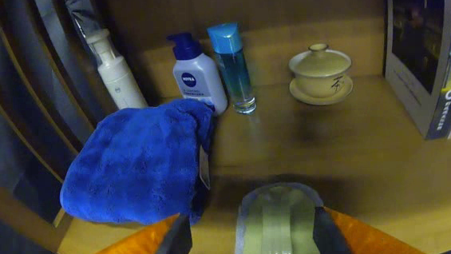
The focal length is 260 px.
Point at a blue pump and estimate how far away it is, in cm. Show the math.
Location: (197, 76)
Endpoints: (175, 82), (216, 67)
Size in pixels = sqrt((216 - 175)^2 + (82 - 67)^2) = 44 px
Real size: about 6.3 cm
Distance = focal length * real size / size in pixels = 260 * 6.3 / 44 = 37.2 cm
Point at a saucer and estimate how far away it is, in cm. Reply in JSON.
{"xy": [321, 101], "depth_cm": 33.5}
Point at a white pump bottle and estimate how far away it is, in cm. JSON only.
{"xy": [115, 72], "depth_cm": 34.9}
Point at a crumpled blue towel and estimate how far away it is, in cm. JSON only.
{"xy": [139, 164], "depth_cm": 22.8}
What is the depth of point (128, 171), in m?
0.221
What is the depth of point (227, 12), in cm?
36.2
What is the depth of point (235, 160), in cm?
28.4
